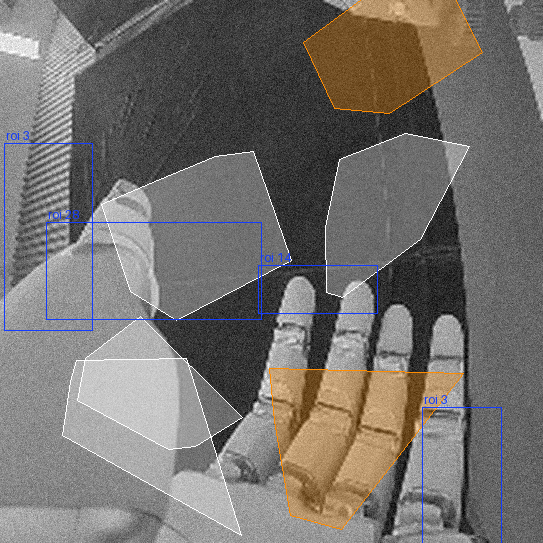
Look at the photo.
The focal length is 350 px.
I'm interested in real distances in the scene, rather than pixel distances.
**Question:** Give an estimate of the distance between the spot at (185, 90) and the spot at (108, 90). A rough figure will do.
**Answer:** Approximately 15 in.

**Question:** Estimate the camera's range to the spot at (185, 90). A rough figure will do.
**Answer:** Approximately 39 in.

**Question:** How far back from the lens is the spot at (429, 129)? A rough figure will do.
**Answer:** Approximately 29 in.

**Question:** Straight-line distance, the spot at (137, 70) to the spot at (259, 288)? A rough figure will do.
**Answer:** Approximately 30 in.

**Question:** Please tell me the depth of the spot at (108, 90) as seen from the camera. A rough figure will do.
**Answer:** Approximately 45 in.

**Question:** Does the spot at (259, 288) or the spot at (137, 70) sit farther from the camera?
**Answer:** The spot at (137, 70).

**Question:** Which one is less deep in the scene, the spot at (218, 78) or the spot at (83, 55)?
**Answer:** The spot at (218, 78).

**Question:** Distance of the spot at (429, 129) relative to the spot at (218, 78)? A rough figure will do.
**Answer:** Approximately 23 in.

